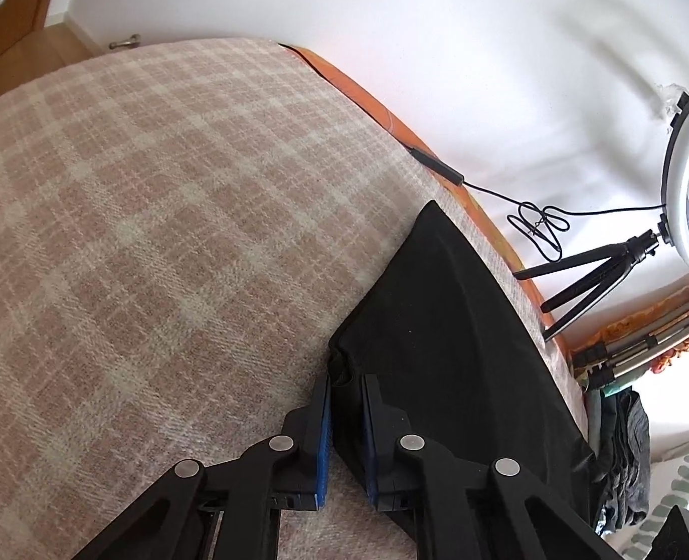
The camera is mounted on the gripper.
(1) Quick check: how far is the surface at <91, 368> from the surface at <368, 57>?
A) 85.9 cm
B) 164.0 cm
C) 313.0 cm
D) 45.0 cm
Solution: D)
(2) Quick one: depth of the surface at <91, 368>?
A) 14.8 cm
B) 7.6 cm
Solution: B)
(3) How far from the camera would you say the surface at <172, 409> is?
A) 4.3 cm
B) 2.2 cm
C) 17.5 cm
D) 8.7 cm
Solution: D)
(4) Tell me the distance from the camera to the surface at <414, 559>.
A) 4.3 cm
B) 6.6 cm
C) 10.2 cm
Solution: C)
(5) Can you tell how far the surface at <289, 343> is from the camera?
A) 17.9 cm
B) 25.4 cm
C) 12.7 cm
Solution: C)
